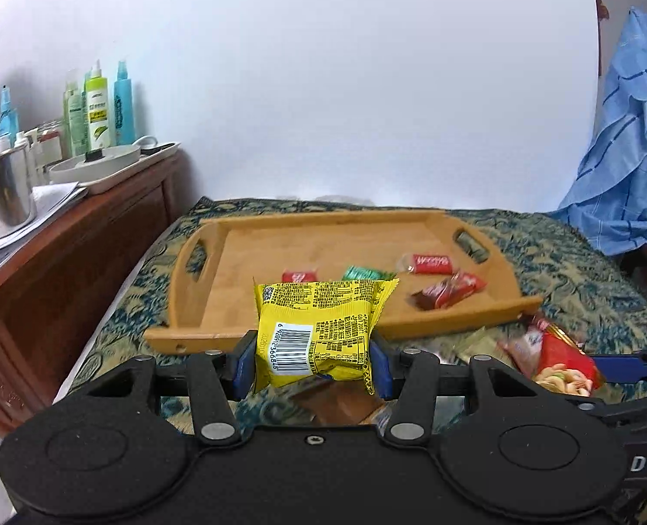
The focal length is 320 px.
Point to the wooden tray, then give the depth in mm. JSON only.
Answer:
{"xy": [194, 307], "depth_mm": 283}

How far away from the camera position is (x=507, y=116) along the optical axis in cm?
58.3

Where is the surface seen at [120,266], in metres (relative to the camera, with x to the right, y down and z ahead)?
(-0.288, 0.006, 0.395)

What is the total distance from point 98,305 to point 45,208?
0.14m

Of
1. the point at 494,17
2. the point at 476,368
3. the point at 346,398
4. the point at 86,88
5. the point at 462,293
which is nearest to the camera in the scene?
the point at 476,368

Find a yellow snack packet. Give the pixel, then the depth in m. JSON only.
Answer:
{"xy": [318, 333], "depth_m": 0.138}

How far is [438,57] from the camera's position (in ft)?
1.74

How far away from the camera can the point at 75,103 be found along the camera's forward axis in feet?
1.46

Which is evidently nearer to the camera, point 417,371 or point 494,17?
point 417,371

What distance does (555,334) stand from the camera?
169mm

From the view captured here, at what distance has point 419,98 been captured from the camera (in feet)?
1.88

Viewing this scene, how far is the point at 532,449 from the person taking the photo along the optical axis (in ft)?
0.15

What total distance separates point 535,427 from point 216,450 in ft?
0.22

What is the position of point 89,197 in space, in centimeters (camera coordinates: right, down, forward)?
(-31.0, -8.6, 34.0)

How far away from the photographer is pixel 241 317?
0.29 metres

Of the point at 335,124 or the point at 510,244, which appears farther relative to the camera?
the point at 335,124

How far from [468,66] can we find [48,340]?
0.82 metres

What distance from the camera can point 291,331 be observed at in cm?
14.1

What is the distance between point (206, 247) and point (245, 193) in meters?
0.31
